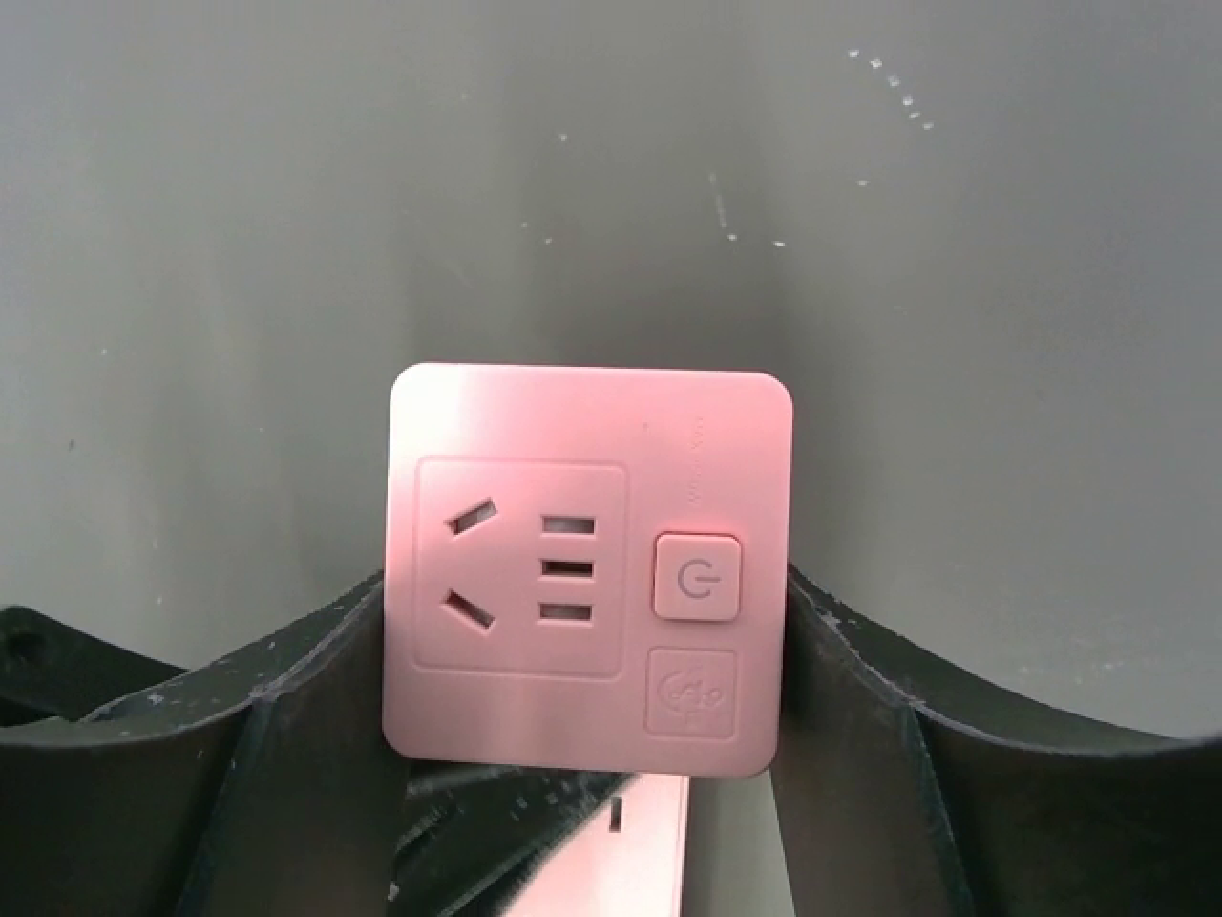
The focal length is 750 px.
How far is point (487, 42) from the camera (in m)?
0.21
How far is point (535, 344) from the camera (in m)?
0.21
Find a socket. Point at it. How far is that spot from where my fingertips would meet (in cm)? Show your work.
Where the fingertips would meet: pixel (592, 566), depth ~ 14.9 cm
Socket: pixel (587, 520), depth ~ 11.0 cm
Forward = object depth - fingertip depth = 11.0 - 14.9 = -3.9 cm
Right of the fingertips ~ 0.0 cm
Down from the fingertips ~ -1.2 cm
Distance = sqrt(forward**2 + right**2 + down**2) = sqrt((-3.9)**2 + 0.0**2 + (-1.2)**2) = 4.1 cm
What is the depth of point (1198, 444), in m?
0.16
